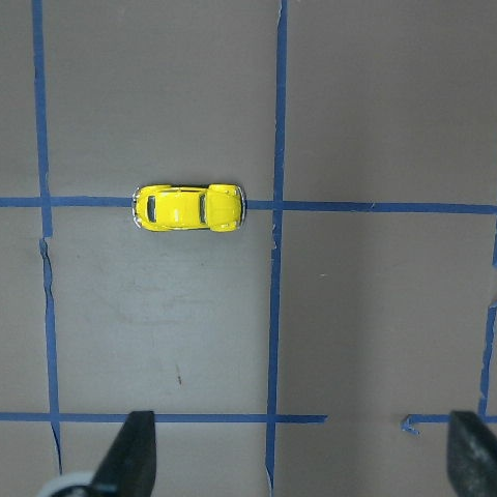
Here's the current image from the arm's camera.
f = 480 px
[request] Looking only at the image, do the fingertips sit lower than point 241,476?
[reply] No.
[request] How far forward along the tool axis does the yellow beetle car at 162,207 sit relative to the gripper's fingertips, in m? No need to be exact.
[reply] 0.31 m forward.
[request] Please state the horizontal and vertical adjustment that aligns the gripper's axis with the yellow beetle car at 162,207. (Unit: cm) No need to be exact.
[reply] The gripper should go 11 cm to the left and 6 cm up.
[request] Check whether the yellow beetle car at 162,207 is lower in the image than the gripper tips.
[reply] No.
